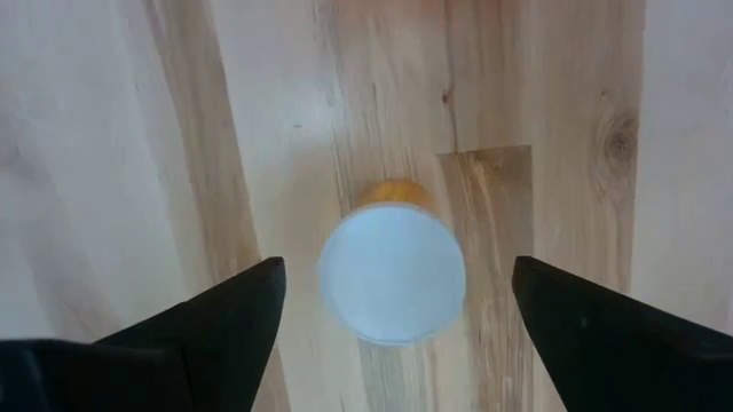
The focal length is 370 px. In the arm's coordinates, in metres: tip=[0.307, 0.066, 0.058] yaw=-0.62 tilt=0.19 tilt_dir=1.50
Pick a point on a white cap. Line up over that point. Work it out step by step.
White cap: at (391, 263)
Going straight down, the gripper lands at: (403, 273)
Error right in the image ≈ -0.003 m
Error up in the image ≈ 0.003 m
Image right, in the arm's axes = (cos(yaw), sin(yaw)) = (cos(-0.62), sin(-0.62)) = (0.814, -0.581)
Image up, in the arm's axes = (-sin(yaw), cos(yaw)) = (0.581, 0.814)
Move = error right * image right + error up * image up = -0.003 * (0.814, -0.581) + 0.003 * (0.581, 0.814) = (-0.001, 0.004) m
Target = tip + move = (0.307, 0.066) + (-0.001, 0.004) = (0.306, 0.070) m
Length of the move = sqrt((-0.001)^2 + 0.004^2) = 0.004 m
Lined up already (within 0.02 m)? 0.004 < 0.02, so yes
